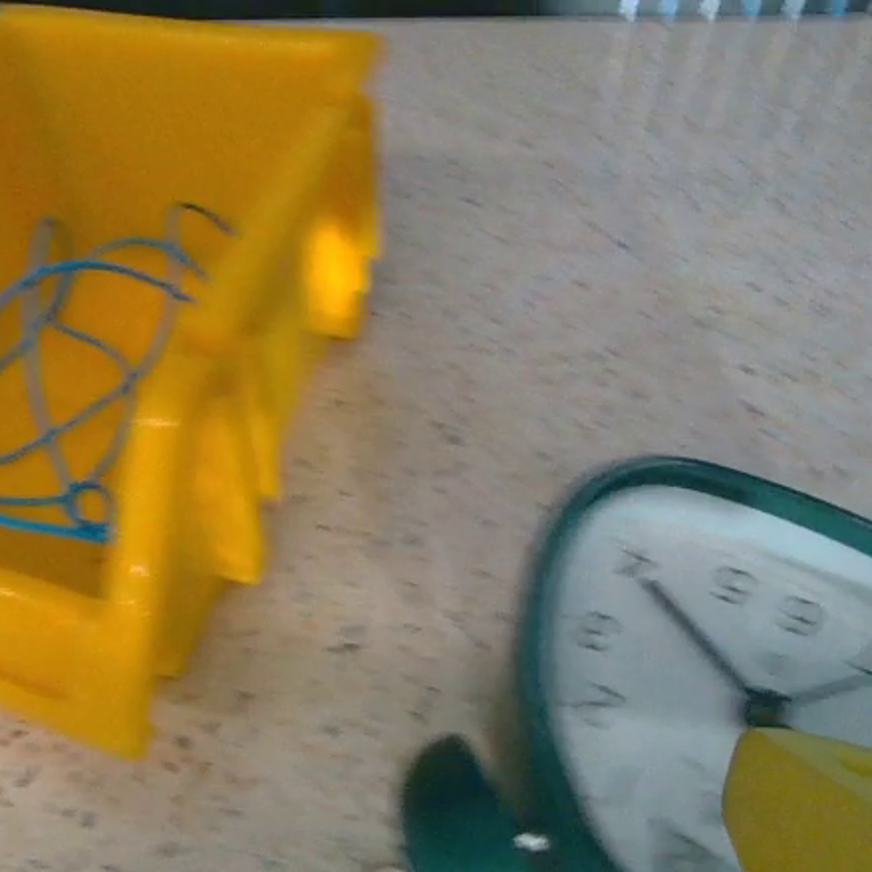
Operator: Would a move to the left bring the gripper in line with the yellow plastic bin @ 92,120? (Y/N)
Robot: Y.
Operator: How far does the TCP still need to travel forward to reach the level of the yellow plastic bin @ 92,120?
Robot: 18.8 cm.
Operator: in the cam frame, jaws up or down toward the yellow plastic bin @ 92,120
Robot: Up.
